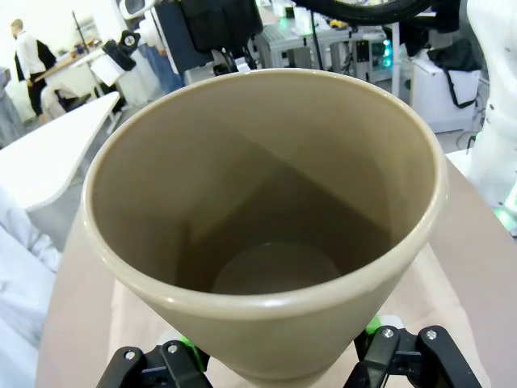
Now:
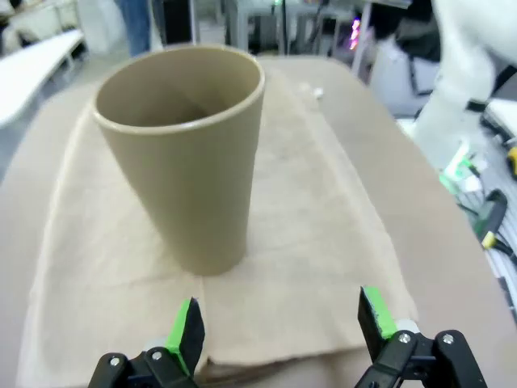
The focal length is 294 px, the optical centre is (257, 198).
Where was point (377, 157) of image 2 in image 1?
[443, 219]
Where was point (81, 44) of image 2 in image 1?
[120, 100]
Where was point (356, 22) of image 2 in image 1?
[387, 40]
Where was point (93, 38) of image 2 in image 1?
[131, 91]
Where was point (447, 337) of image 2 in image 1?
on the gripper
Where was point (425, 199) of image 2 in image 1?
[492, 259]
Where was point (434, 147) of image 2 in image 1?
[492, 181]
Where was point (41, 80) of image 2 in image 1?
[84, 151]
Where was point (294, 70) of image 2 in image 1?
hidden
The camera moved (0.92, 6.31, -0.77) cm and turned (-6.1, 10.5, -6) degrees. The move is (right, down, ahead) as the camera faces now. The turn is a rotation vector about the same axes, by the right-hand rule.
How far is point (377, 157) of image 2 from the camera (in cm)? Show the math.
Match in image 1: (443, 219)
Lens distortion: too large to triangulate
Depth ≈ 34.8 cm
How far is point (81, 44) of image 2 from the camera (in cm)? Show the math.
Match in image 1: (120, 100)
Lens distortion: too large to triangulate
Depth ≈ 255.7 cm
